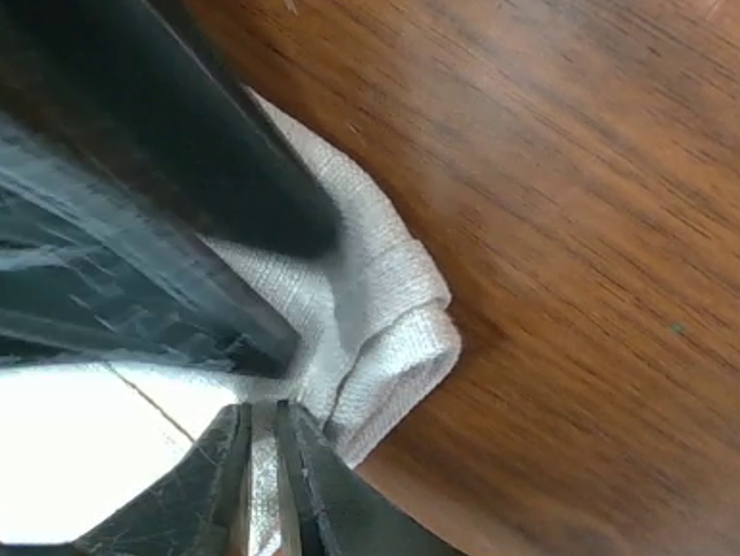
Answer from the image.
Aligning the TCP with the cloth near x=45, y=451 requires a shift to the left.
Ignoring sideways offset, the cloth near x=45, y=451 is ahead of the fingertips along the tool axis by 2 cm.
